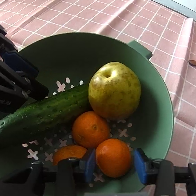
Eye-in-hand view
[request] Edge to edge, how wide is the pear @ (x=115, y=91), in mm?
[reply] Maybe 58 millimeters.
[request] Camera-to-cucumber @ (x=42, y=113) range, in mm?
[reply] 161 millimeters or so.
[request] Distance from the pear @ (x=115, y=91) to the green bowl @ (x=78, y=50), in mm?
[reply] Somewhere around 86 millimeters.
